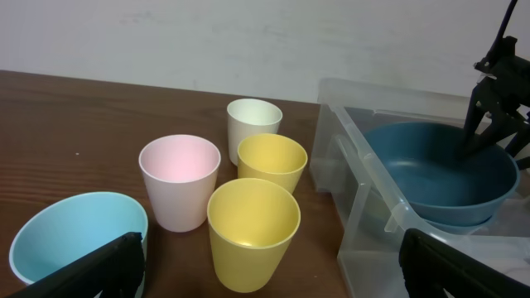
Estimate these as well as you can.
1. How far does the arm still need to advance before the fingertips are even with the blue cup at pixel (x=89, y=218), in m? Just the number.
0.092
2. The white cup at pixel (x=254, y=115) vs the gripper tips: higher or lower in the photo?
higher
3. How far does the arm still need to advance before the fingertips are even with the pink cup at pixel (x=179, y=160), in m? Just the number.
0.189
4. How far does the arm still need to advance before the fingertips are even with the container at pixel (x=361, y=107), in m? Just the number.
0.304
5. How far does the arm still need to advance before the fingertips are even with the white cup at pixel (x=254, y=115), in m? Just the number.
0.301
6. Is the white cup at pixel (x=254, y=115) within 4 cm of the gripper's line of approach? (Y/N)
N
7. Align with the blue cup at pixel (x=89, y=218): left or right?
left
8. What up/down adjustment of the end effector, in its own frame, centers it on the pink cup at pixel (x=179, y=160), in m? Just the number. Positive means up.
-0.068
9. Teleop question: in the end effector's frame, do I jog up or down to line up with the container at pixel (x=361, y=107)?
down
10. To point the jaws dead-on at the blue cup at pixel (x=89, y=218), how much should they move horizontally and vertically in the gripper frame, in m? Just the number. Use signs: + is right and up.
-0.139, -0.068
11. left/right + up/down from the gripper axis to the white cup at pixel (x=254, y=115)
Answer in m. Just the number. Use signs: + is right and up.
-0.018, -0.055
